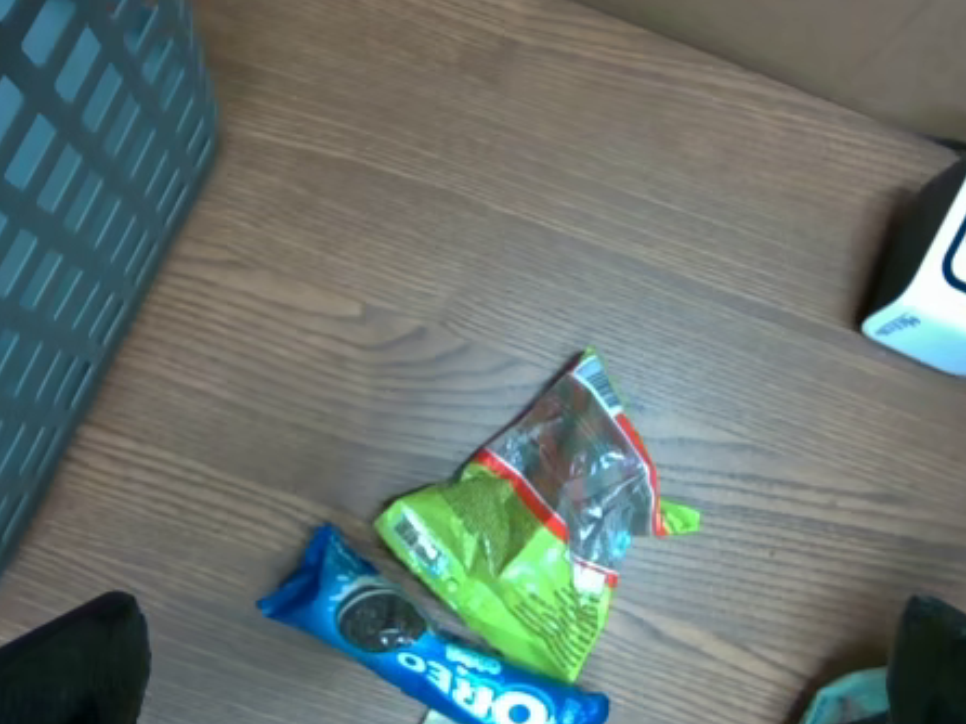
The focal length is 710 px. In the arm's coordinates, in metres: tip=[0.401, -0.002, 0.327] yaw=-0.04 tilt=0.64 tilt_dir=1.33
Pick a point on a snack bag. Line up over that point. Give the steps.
Snack bag: pixel (512, 536)
Going straight down, the gripper lands at: (425, 537)
Error right in the image ≈ 0.048 m
Error up in the image ≈ 0.001 m
Image right, in the arm's axes = (cos(yaw), sin(yaw)) = (cos(-0.04), sin(-0.04)) = (0.999, -0.040)
Image up, in the arm's axes = (-sin(yaw), cos(yaw)) = (0.040, 0.999)
Move = error right * image right + error up * image up = 0.048 * (0.999, -0.040) + 0.001 * (0.040, 0.999) = (0.048, -0.001) m
Target = tip + move = (0.401, -0.002) + (0.048, -0.001) = (0.449, -0.003) m
Length of the move = sqrt(0.048^2 + (-0.001)^2) = 0.048 m
Lined up before moving (within 0.02 m)? 0.048 >= 0.02, so no
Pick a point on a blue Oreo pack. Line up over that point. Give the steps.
Blue Oreo pack: pixel (527, 712)
Going straight down, the gripper lands at: (425, 537)
Error right in the image ≈ 0.057 m
Error up in the image ≈ -0.091 m
Image right, in the arm's axes = (cos(yaw), sin(yaw)) = (cos(-0.04), sin(-0.04)) = (0.999, -0.040)
Image up, in the arm's axes = (-sin(yaw), cos(yaw)) = (0.040, 0.999)
Move = error right * image right + error up * image up = 0.057 * (0.999, -0.040) + (-0.091) * (0.040, 0.999) = (0.053, -0.093) m
Target = tip + move = (0.401, -0.002) + (0.053, -0.093) = (0.454, -0.095) m
Length of the move = sqrt(0.053^2 + (-0.093)^2) = 0.107 m
Lined up before moving (within 0.02 m)? 0.107 >= 0.02, so no
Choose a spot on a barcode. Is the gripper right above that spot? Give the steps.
Barcode: pixel (588, 371)
Going straight down, the gripper lands at: (425, 537)
Error right in the image ≈ 0.093 m
Error up in the image ≈ 0.096 m
Image right, in the arm's axes = (cos(yaw), sin(yaw)) = (cos(-0.04), sin(-0.04)) = (0.999, -0.040)
Image up, in the arm's axes = (-sin(yaw), cos(yaw)) = (0.040, 0.999)
Move = error right * image right + error up * image up = 0.093 * (0.999, -0.040) + 0.096 * (0.040, 0.999) = (0.097, 0.092) m
Target = tip + move = (0.401, -0.002) + (0.097, 0.092) = (0.498, 0.090) m
Length of the move = sqrt(0.097^2 + 0.092^2) = 0.134 m
Lined up (within 0.02 m)? 0.134 >= 0.02, so no
